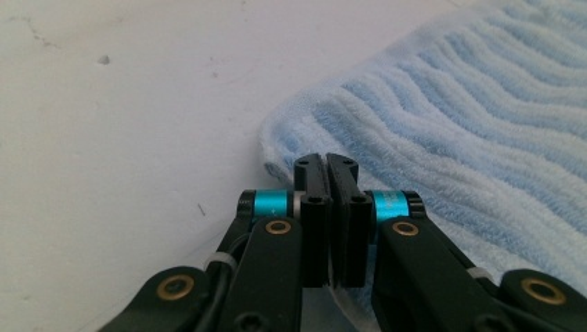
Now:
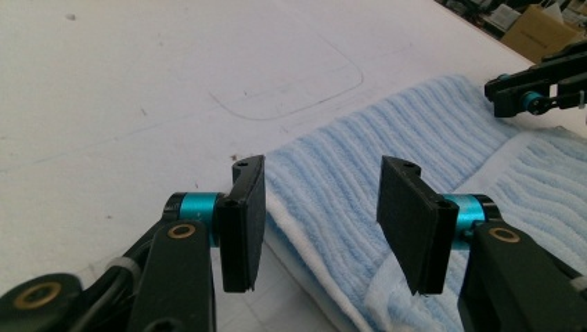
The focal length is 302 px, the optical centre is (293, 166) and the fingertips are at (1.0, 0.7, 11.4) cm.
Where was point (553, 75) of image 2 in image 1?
out of view
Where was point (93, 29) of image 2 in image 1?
[130, 72]
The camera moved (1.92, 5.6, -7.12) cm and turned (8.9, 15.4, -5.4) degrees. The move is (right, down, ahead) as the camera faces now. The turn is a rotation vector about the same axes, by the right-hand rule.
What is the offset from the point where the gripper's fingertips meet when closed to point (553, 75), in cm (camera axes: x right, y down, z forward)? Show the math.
Match in image 1: out of view, so can't triangulate
Depth by eye ≈ 25.5 cm
Right of the camera ≈ 22.2 cm
Down from the camera ≈ -7.8 cm
From the fingertips = (right, down, depth) − fingertips = (22.2, -7.8, 25.5) − (1.0, 0.7, 11.4) = (21.2, -8.5, 14.1) cm
Between the fingers? no
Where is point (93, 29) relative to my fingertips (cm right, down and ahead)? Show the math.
Match in image 1: (130, 72)
Lens distortion: small
Without the rotation = (130, 72) rotated by (-8.9, -15.4, 5.4) degrees = (25, 87)
Parallax in x = 25 − 93 = -68 px
Pixels from centre = 25 − 293 = -268 px
Depth = (focal length × move right − pixels from centre × move ahead) / parallax = (302 × 1.92 − (-268) × (-7.12)) / (-68) = (579.84 − 1908.16) / (-68) = -1328.32 / (-68) = 19.5 cm
Right of the camera ≈ -13.1 cm
Down from the camera ≈ -9.0 cm
From the fingertips = (right, down, depth) − fingertips = (-13.1, -9.0, 19.5) − (1.0, 0.7, 11.4) = (-14.1, -9.7, 8.1) cm
Between the fingers? no
